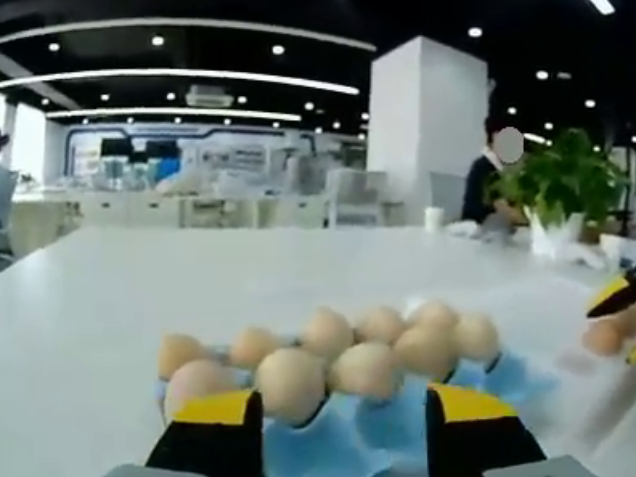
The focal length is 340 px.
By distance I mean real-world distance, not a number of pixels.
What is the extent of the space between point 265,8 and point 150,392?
396.8 cm

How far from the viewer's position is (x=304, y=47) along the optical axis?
420.4 cm

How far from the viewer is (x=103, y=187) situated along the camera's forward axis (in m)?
5.037

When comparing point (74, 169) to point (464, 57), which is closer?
point (464, 57)

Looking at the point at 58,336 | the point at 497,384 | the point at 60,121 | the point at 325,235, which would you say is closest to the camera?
the point at 497,384

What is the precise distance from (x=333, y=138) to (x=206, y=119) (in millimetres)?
2366

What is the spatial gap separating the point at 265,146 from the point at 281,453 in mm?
6301

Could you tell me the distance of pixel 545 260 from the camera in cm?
70.1

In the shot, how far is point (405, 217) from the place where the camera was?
3495 mm

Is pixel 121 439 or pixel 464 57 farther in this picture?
pixel 464 57

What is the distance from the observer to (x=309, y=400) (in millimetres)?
163

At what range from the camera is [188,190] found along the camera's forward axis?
2764 mm

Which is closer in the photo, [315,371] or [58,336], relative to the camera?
[315,371]

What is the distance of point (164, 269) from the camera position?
0.538 meters

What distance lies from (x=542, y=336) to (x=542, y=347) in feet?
0.084

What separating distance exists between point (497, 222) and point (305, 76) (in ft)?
15.737

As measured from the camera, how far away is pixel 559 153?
26.06 inches

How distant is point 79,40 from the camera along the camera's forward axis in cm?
320.2

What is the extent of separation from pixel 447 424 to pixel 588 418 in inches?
7.45

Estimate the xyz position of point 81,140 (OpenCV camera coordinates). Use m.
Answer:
(-4.808, -1.926, 5.460)

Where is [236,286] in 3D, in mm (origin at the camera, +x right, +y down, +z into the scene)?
(-117, 69, 478)

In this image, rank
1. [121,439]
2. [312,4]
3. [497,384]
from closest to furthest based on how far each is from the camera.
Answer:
[121,439] < [497,384] < [312,4]

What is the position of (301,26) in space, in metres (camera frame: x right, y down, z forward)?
(-0.233, -2.542, 3.536)
